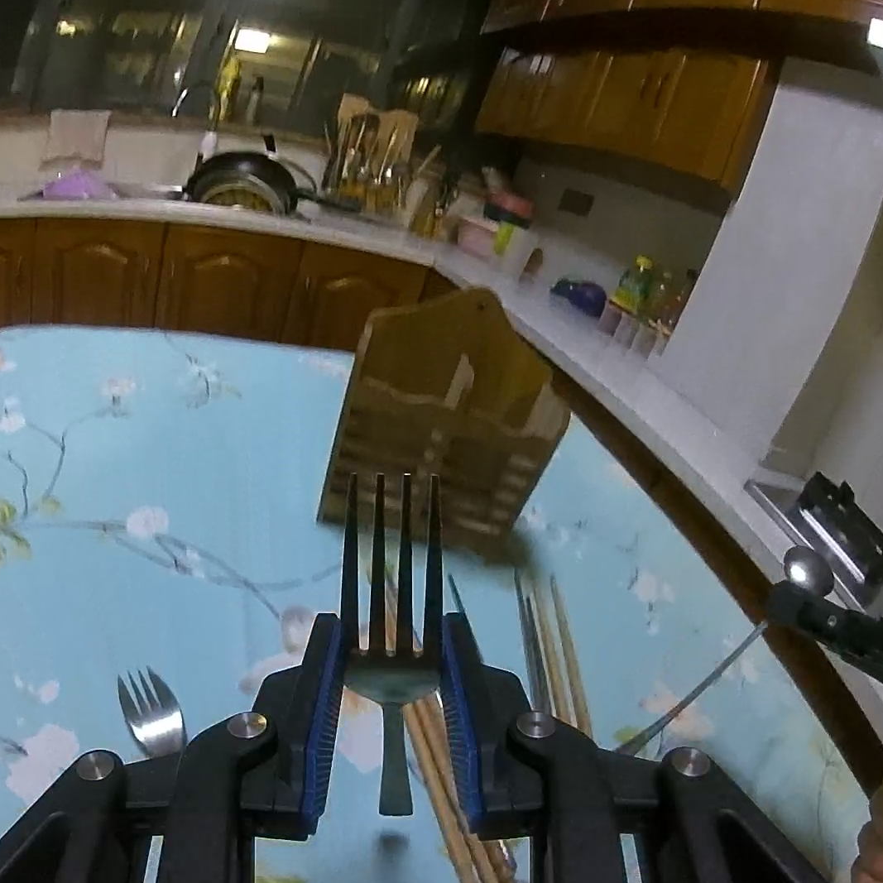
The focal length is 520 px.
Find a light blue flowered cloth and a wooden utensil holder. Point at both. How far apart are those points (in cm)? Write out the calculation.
Light blue flowered cloth: pixel (54, 528), depth ≈ 32.7 cm
Wooden utensil holder: pixel (450, 429), depth ≈ 35.0 cm
Gap across the image ≈ 29.4 cm
Depth gap = 35.0 − 32.7 = 2.3 cm
Distance = √(gap across the image² + depth gap²) = √(29.4² + 2.3²) = 29.5 cm
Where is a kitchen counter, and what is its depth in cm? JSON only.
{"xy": [234, 213], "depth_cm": 110.8}
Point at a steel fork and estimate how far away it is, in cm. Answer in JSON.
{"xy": [392, 679], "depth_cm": 11.4}
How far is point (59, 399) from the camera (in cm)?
43.6
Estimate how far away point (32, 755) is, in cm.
20.3
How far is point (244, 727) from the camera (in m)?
0.07
